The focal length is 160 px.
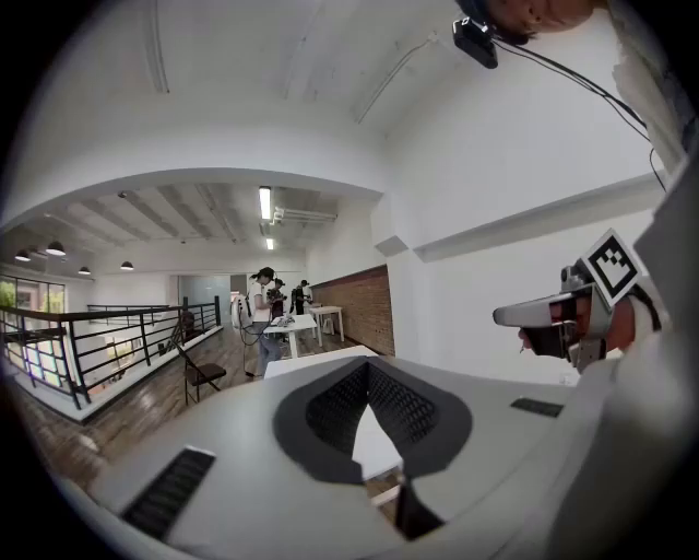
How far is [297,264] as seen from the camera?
4.933 meters

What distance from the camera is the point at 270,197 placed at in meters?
2.218

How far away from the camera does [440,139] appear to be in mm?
1058

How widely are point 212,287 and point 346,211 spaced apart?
4.298m

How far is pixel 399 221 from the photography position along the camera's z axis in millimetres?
1473

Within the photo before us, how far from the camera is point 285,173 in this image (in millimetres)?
1104

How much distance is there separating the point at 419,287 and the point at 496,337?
76.3cm

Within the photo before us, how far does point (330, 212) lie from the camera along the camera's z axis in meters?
3.343

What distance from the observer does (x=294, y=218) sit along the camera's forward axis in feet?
9.597

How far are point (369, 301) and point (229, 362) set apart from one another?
237.5 cm

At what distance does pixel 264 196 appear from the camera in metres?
2.153

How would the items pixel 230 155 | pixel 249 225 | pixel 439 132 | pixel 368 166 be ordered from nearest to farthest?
1. pixel 230 155
2. pixel 439 132
3. pixel 368 166
4. pixel 249 225

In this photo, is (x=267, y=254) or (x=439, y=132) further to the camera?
(x=267, y=254)

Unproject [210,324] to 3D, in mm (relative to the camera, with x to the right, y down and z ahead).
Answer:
(-3977, 1311, 3507)

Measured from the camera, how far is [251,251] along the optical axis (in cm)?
429.7

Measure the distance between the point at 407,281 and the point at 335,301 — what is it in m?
2.285

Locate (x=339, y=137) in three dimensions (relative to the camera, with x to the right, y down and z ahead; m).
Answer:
(-0.174, -1.374, 1.339)

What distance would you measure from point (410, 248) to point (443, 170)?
746 millimetres

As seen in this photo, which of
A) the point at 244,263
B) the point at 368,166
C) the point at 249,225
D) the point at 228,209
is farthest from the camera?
the point at 244,263

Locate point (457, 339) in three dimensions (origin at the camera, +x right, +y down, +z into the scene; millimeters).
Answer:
(857, 544, 1230)

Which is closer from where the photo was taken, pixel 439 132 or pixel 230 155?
pixel 230 155

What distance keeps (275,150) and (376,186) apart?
3.152 ft
